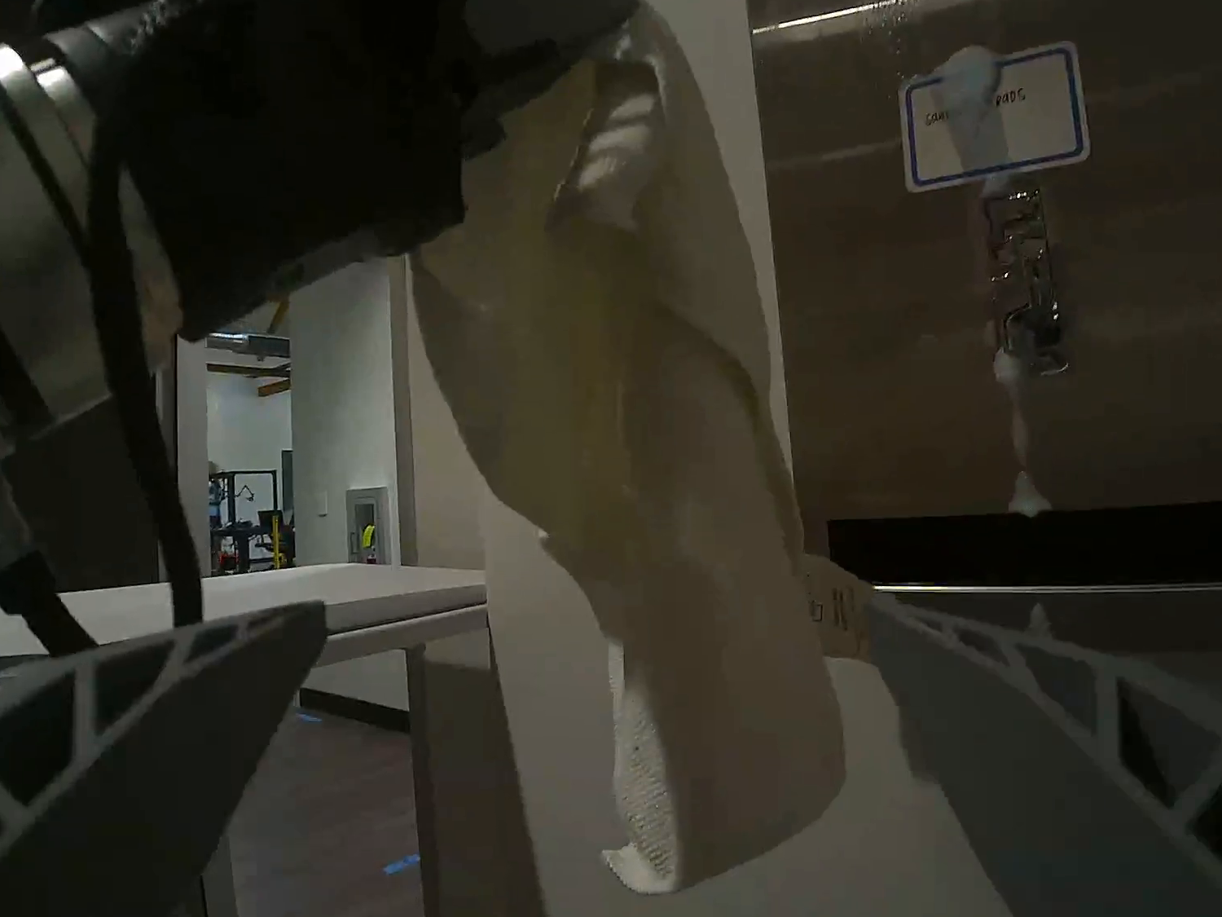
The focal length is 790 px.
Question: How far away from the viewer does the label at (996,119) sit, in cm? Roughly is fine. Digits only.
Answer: 36

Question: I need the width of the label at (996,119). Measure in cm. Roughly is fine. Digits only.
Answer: 8

